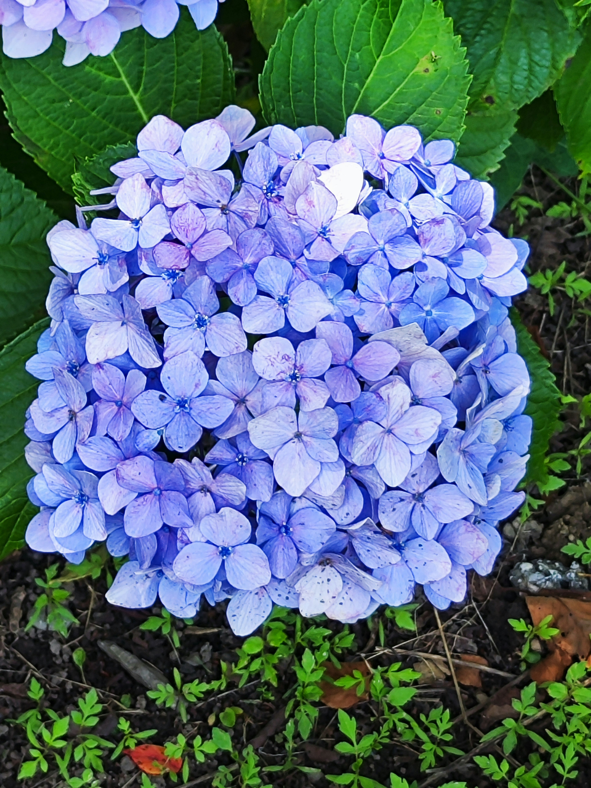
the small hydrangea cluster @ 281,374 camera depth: 38.0 cm
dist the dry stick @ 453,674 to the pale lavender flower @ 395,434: 26.9 cm
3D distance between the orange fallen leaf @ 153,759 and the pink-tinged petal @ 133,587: 20.0 cm
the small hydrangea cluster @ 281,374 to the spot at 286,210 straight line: 6.1 cm
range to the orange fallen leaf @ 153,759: 58.2 cm
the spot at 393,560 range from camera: 39.8 cm
